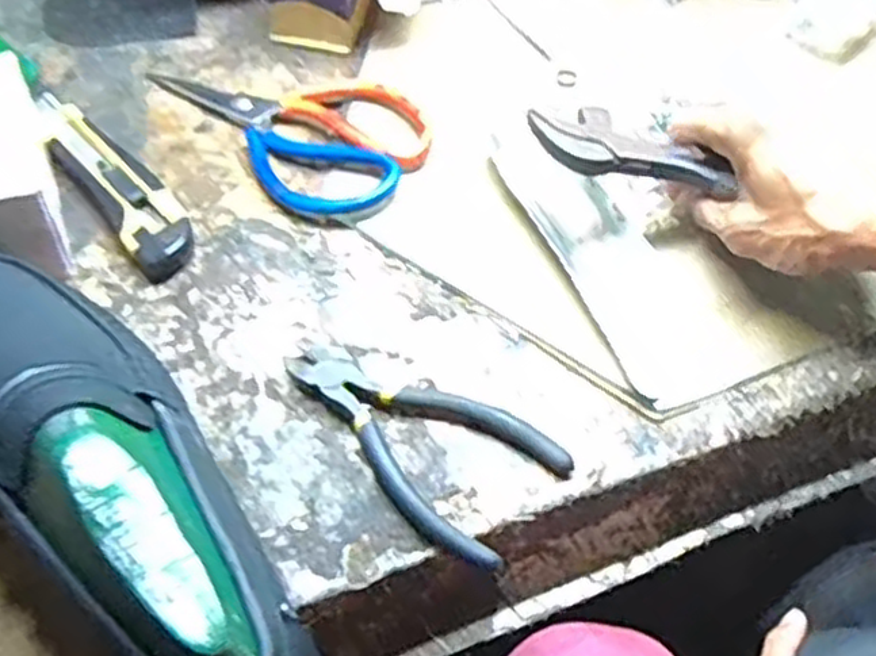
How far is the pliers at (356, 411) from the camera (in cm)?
44.4
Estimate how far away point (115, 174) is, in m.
0.510
